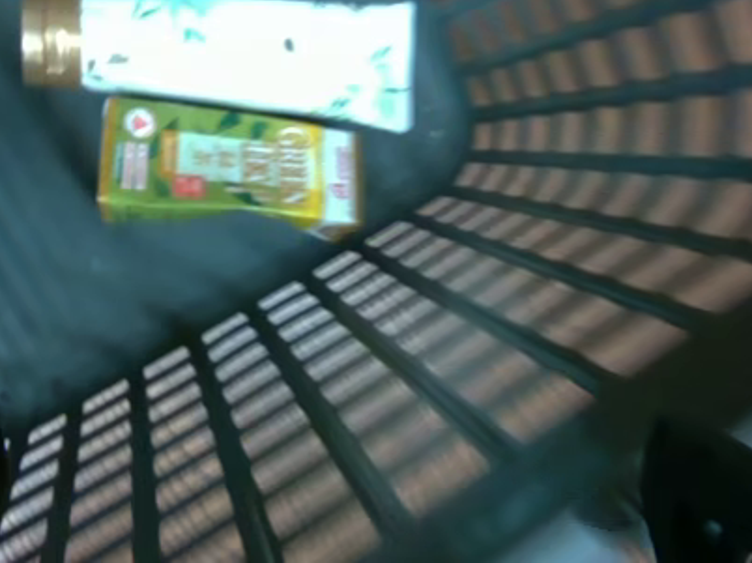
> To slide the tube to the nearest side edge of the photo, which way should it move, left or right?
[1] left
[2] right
1
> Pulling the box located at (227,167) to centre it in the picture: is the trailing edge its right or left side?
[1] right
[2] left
2
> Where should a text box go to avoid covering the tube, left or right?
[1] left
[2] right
2
